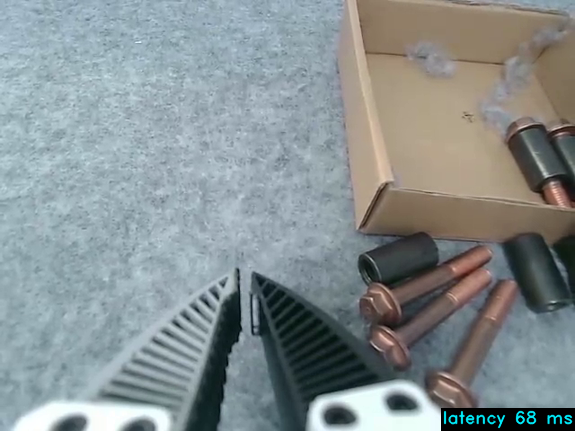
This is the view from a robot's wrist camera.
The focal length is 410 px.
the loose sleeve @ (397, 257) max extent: 3.3 centimetres
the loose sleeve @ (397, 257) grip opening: 1.6 centimetres
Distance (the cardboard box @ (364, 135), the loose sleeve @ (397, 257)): 5.7 centimetres
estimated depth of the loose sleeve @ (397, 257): 16.6 centimetres
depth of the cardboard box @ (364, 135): 18.3 centimetres
